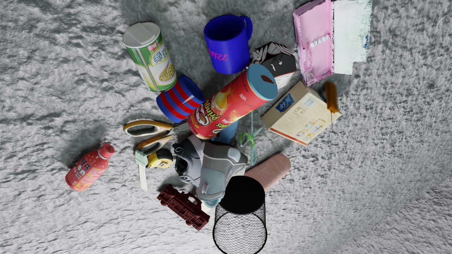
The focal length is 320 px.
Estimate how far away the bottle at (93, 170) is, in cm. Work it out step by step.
Edges: (70, 187), (112, 146)
Real span across the line of sight ≈ 14.0 cm
Apparent span = √((112 - 70)² + (187 - 146)²) = 59 px
Depth = focal length × real span / apparent span = 320 × 14.0 / 59 = 75.9 cm
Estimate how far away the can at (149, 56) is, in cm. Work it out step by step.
Edges: (136, 23), (162, 91)
Real span across the line of sight ≈ 13.7 cm
Apparent span = √((162 - 136)² + (91 - 23)²) = 73 px
Depth = focal length × real span / apparent span = 320 × 13.7 / 73 = 60.1 cm
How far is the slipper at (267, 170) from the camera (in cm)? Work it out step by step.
Edges: (243, 175), (290, 162)
Real span across the line of sight ≈ 16.5 cm
Apparent span = √((290 - 243)² + (175 - 162)²) = 49 px
Depth = focal length × real span / apparent span = 320 × 16.5 / 49 = 107.8 cm
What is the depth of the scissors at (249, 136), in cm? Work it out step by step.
Edges: (251, 111), (253, 165)
Real span across the line of sight ≈ 14.7 cm
Apparent span = √((253 - 251)² + (165 - 111)²) = 54 px
Depth = focal length × real span / apparent span = 320 × 14.7 / 54 = 87.1 cm
